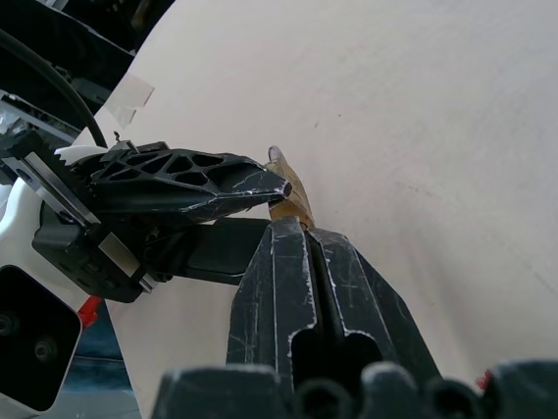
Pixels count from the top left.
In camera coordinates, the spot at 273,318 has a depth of 6.1 centimeters.
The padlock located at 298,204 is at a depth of 11.8 centimeters.
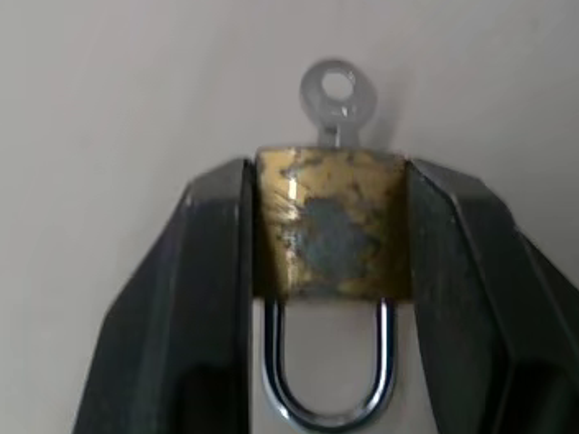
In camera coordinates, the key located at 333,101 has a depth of 11.2 centimeters.
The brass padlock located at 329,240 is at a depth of 9.5 centimeters.
